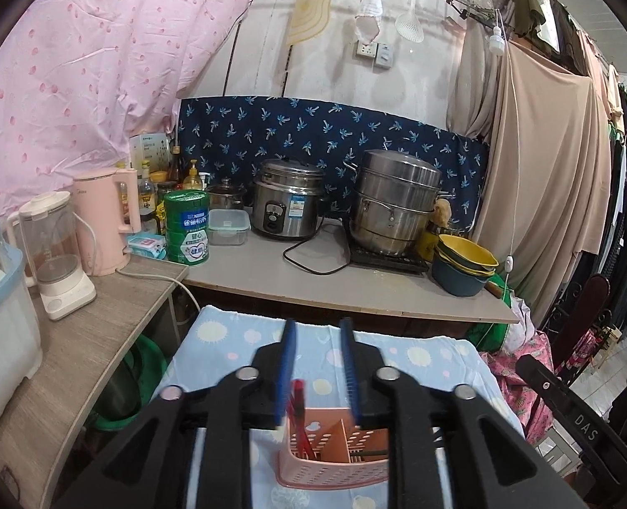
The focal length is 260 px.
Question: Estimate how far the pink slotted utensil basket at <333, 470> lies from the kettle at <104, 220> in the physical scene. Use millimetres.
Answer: roughly 625 mm

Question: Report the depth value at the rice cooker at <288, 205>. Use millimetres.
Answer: roughly 819 mm

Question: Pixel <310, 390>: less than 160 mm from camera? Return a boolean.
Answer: false

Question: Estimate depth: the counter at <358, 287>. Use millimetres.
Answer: roughly 700 mm

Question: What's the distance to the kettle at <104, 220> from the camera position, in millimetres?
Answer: roughly 435 mm

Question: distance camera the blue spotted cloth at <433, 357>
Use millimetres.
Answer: roughly 511 mm

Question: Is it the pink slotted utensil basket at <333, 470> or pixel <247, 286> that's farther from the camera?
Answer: pixel <247, 286>

